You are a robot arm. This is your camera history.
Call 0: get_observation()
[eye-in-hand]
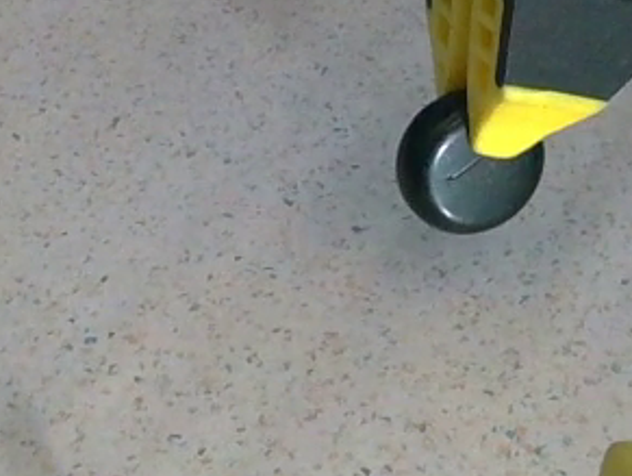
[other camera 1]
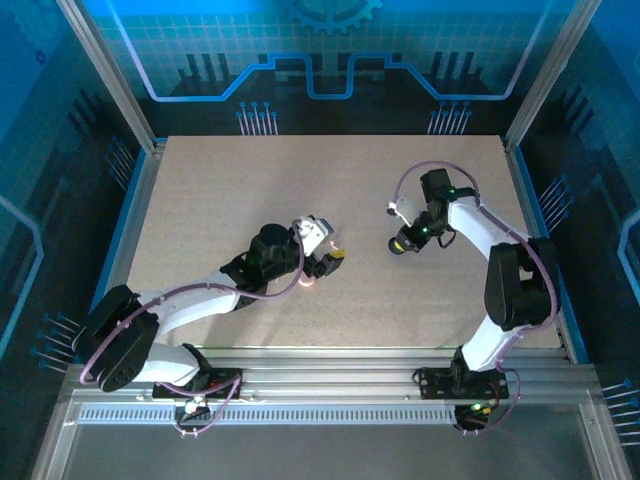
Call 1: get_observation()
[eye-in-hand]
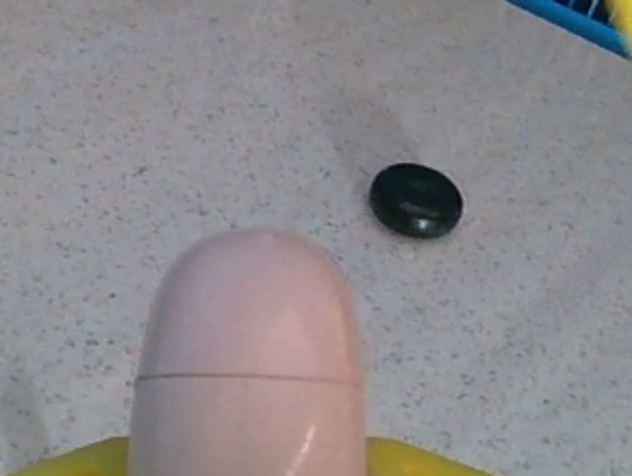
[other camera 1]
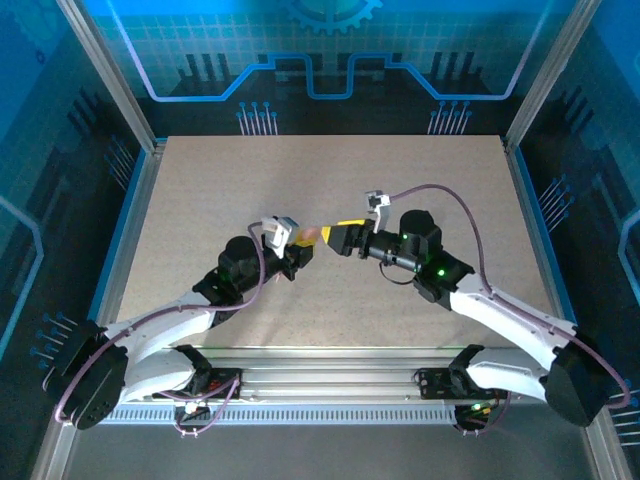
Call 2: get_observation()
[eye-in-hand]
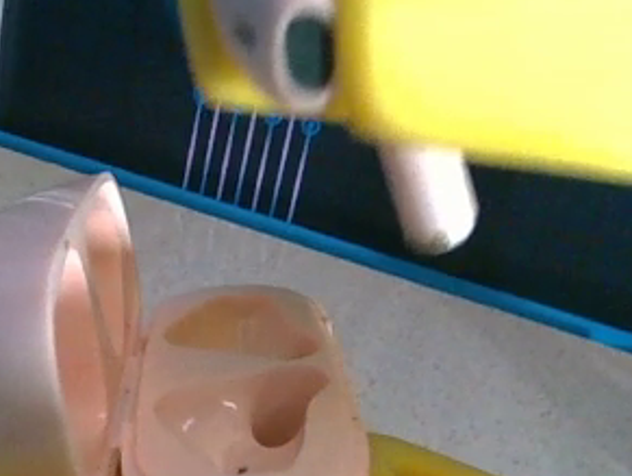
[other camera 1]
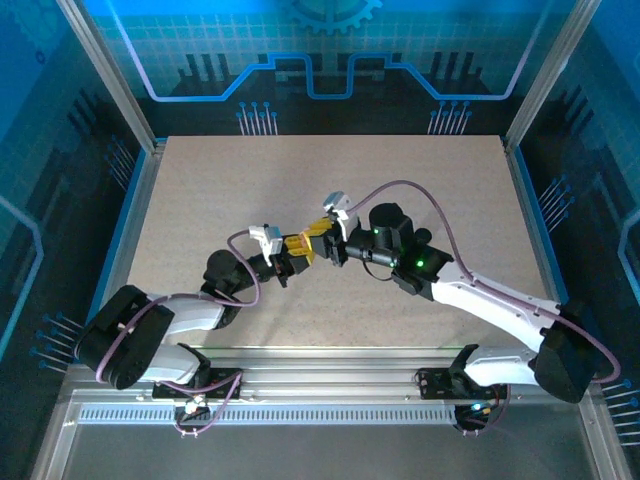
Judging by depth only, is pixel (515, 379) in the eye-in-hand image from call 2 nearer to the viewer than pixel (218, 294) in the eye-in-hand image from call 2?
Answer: no
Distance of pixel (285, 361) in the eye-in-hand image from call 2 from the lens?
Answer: 8.0 cm
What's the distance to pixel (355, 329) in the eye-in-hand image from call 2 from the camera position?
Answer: 61.4 cm
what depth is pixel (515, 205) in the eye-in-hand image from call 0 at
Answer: 28.4 cm
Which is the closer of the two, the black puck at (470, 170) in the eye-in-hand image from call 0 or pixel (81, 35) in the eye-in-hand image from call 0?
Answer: the black puck at (470, 170) in the eye-in-hand image from call 0
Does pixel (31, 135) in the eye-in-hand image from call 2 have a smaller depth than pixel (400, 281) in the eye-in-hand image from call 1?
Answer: no
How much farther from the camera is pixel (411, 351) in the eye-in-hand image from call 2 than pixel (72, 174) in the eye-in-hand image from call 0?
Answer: 23.7 cm
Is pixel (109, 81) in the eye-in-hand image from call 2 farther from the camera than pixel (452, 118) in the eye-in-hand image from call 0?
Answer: yes
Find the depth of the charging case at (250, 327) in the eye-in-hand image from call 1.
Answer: 6.9 cm
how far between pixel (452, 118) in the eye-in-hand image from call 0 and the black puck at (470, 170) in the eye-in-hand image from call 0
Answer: 1.8 cm
